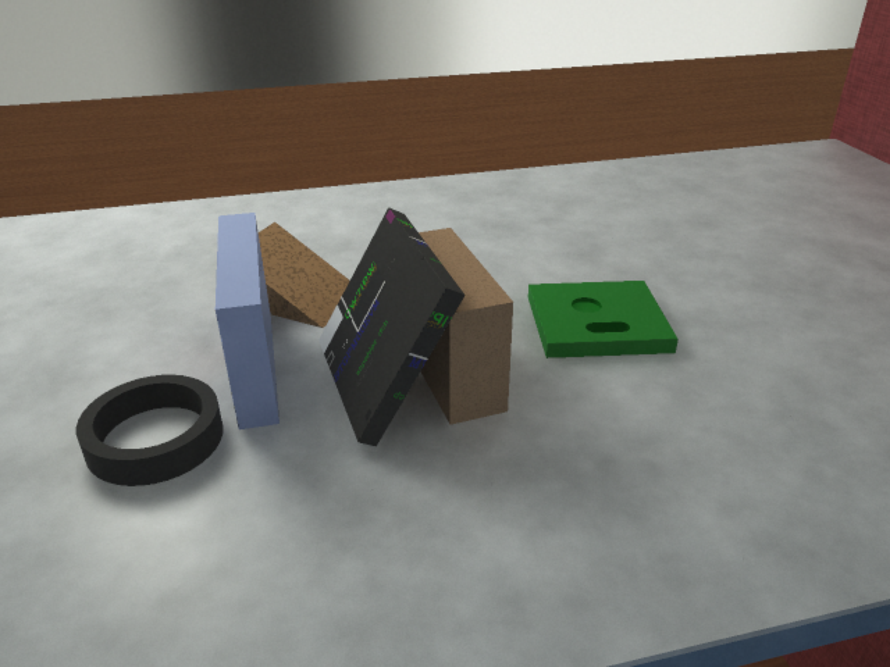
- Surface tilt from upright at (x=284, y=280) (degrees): 60°
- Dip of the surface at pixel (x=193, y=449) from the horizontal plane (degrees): 89°
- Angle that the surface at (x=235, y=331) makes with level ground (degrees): 90°
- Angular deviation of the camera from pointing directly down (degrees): 57°
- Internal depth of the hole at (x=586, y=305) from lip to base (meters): 0.005 m
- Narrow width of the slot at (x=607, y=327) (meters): 0.016 m
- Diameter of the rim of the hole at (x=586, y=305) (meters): 0.028 m
